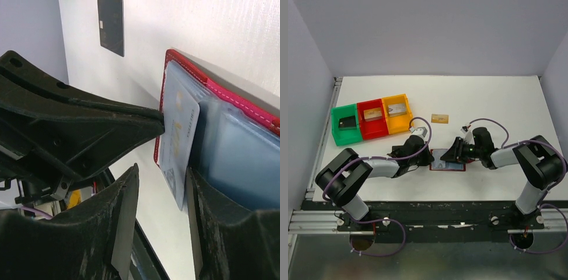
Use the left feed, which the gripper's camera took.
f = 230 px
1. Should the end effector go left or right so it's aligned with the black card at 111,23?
left
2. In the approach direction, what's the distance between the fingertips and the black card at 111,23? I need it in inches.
7.1in
